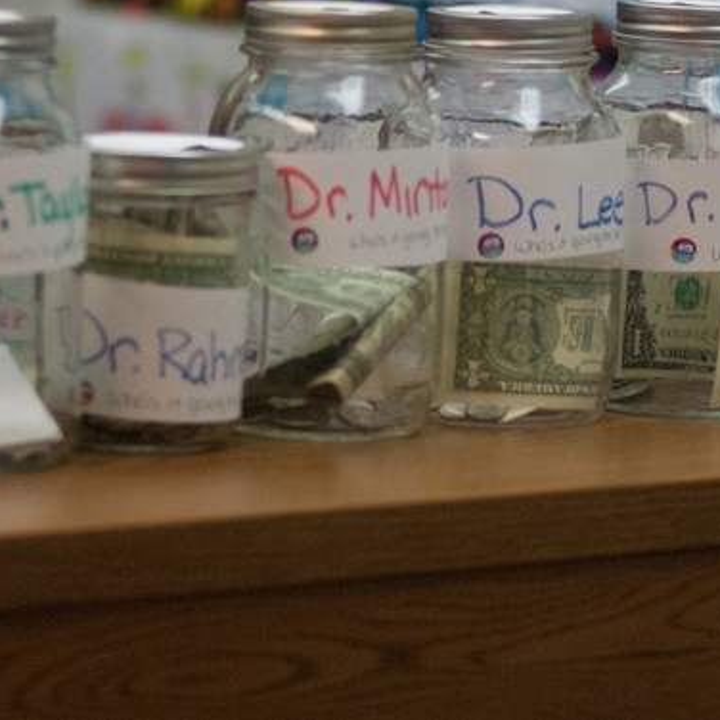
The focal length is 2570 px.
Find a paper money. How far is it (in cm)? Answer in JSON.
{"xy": [531, 336], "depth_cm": 108.9}
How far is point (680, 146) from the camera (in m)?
1.135
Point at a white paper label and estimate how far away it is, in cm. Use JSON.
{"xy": [359, 207], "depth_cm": 105.3}
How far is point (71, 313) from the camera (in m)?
1.028
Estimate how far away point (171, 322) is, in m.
1.020
